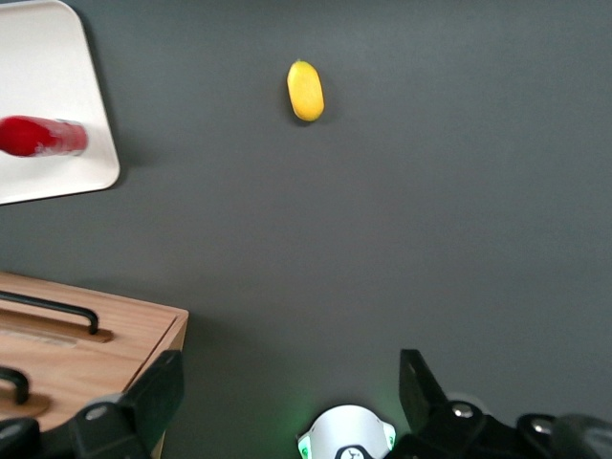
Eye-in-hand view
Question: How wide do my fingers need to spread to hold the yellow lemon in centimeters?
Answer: ~5 centimetres

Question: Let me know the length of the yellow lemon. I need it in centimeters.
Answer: ~9 centimetres

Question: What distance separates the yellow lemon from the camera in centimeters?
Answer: ~52 centimetres

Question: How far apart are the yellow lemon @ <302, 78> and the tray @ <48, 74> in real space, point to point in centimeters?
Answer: ~37 centimetres

